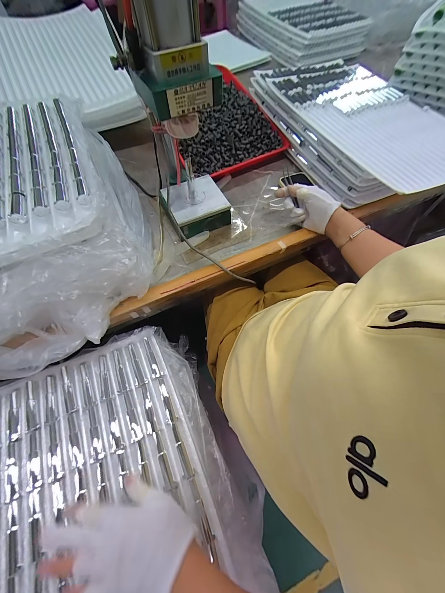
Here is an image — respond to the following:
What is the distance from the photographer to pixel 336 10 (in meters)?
0.94

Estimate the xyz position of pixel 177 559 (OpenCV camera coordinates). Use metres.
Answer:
(-0.050, 0.296, 0.251)

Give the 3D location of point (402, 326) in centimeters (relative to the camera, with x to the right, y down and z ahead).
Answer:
(12.5, 2.1, 15.5)

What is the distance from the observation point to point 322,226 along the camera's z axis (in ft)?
1.47

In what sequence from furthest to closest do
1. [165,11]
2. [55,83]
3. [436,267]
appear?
[55,83] > [165,11] > [436,267]

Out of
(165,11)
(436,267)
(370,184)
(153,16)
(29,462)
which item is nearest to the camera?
(436,267)

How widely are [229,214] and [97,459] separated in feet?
1.64

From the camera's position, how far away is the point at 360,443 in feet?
0.42

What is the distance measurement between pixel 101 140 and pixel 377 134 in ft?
2.09

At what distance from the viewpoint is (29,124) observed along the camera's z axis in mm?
433

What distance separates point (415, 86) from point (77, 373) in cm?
107.7

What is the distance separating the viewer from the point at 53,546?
260mm

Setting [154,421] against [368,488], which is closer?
[368,488]

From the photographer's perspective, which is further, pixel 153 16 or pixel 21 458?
pixel 21 458

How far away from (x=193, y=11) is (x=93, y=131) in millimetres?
374

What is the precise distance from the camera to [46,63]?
0.60 metres

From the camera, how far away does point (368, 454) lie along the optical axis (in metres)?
0.12

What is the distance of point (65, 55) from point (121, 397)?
92.3cm

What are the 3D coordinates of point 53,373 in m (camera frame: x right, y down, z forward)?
(-0.303, 0.138, 0.399)

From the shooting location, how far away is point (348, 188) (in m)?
0.50

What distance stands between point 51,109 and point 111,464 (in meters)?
0.69

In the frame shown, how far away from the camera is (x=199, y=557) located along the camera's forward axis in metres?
0.25

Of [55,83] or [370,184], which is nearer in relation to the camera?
[370,184]
